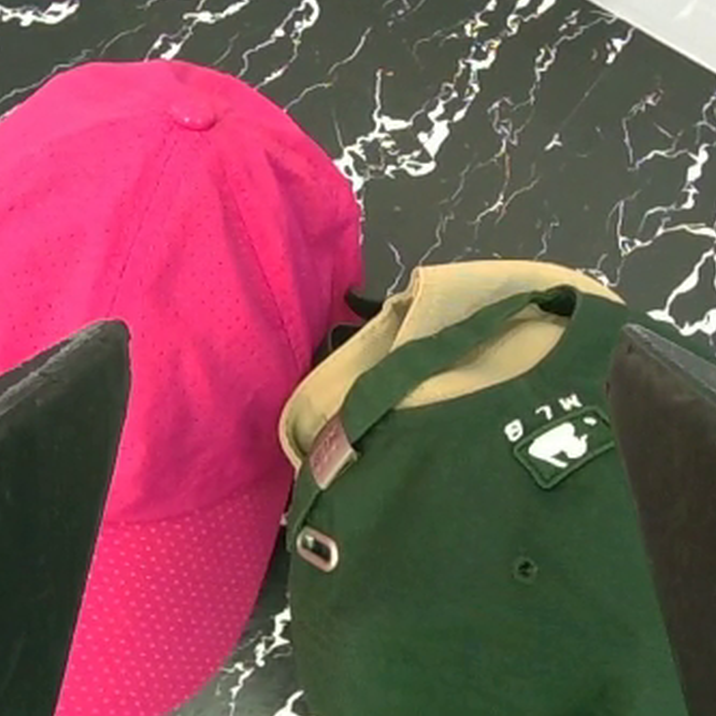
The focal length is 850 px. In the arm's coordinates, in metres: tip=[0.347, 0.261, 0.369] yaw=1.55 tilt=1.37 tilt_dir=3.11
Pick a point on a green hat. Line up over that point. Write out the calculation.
Green hat: pixel (474, 600)
Going straight down, the gripper lands at: (336, 502)
Error right in the picture ≈ 0.038 m
Error up in the picture ≈ -0.032 m
Picture right, in the arm's axes = (cos(yaw), sin(yaw)) = (cos(1.55), sin(1.55)) = (0.021, 1.000)
Picture up, in the arm's axes = (-sin(yaw), cos(yaw)) = (-1.000, 0.021)
Move = error right * picture right + error up * picture up = 0.038 * (0.021, 1.000) + (-0.032) * (-1.000, 0.021) = (0.033, 0.037) m
New position = tip + move = (0.347, 0.261) + (0.033, 0.037) = (0.380, 0.298) m
Distance to move = sqrt(0.033^2 + 0.037^2) = 0.050 m
Lined up before the move (within 0.02 m)? 0.050 >= 0.02, so no
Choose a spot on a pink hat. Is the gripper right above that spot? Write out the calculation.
Pink hat: pixel (149, 194)
Going straight down, the gripper lands at: (336, 502)
Error right in the picture ≈ -0.064 m
Error up in the picture ≈ 0.089 m
Picture right, in the arm's axes = (cos(yaw), sin(yaw)) = (cos(1.55), sin(1.55)) = (0.021, 1.000)
Picture up, in the arm's axes = (-sin(yaw), cos(yaw)) = (-1.000, 0.021)
Move = error right * picture right + error up * picture up = -0.064 * (0.021, 1.000) + 0.089 * (-1.000, 0.021) = (-0.090, -0.062) m
New position = tip + move = (0.347, 0.261) + (-0.090, -0.062) = (0.257, 0.199) m
Distance to move = sqrt((-0.090)^2 + (-0.062)^2) = 0.109 m
Lined up (within 0.02 m)? 0.109 >= 0.02, so no
